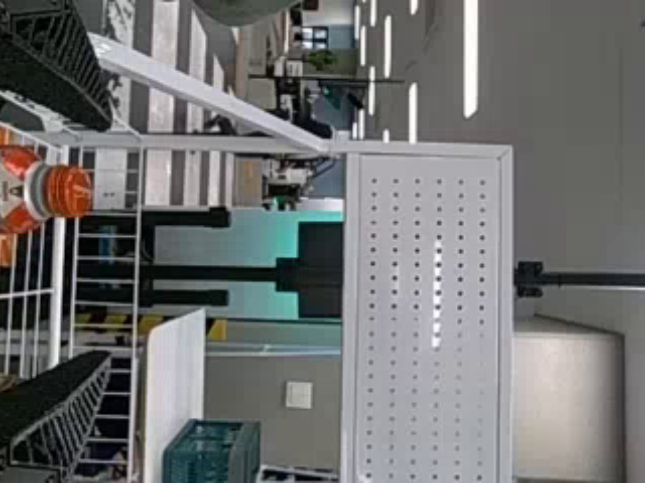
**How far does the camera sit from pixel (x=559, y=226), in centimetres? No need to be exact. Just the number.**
267

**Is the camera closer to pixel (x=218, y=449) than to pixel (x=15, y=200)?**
No.

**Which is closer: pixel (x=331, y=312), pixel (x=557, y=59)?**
pixel (x=331, y=312)

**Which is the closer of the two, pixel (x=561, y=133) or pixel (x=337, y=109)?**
pixel (x=561, y=133)

